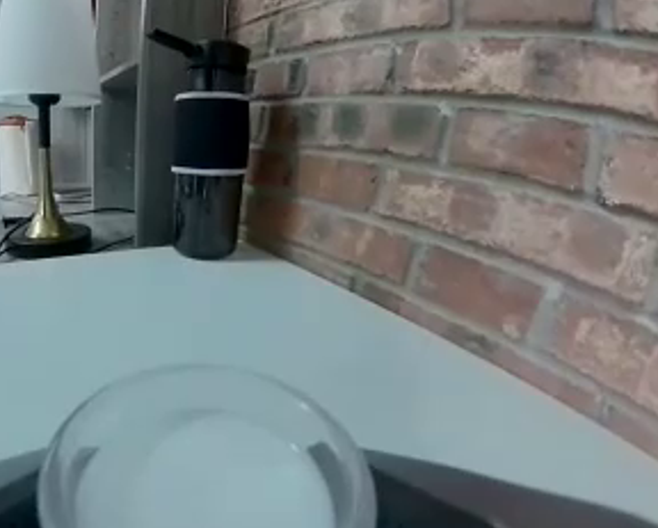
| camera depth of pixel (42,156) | 34.3 centimetres |
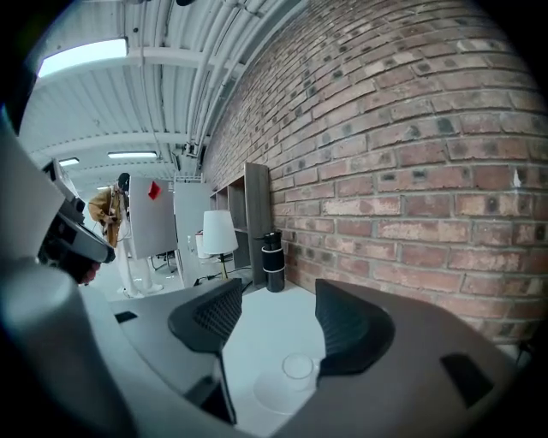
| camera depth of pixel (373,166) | 28.0 centimetres |
